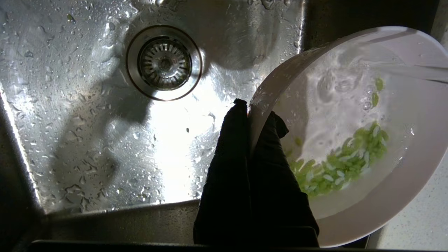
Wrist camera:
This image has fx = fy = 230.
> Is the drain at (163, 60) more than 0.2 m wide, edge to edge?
no
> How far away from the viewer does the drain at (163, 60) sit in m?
0.361 m
